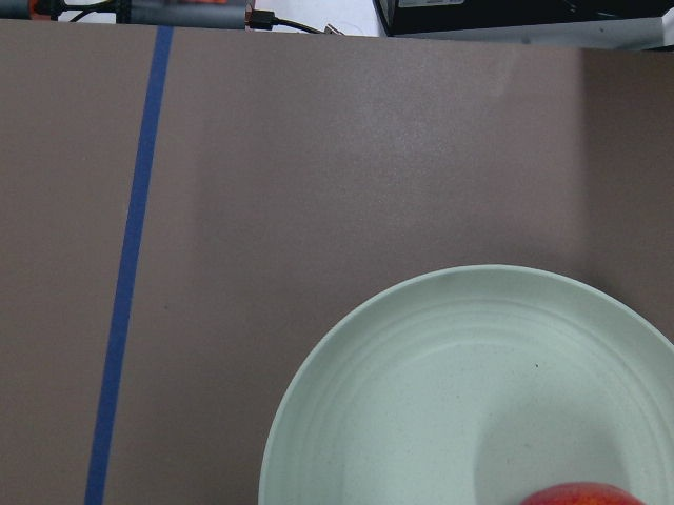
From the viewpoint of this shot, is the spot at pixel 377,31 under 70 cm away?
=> yes
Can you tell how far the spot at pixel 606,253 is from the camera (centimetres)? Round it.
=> Estimated at 27 cm.
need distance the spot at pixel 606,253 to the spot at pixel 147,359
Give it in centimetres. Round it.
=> approx 26 cm
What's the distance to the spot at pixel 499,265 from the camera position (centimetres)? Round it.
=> It's 25 cm away.
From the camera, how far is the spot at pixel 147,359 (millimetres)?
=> 267 mm, roughly.
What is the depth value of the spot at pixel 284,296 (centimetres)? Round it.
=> The depth is 27 cm.
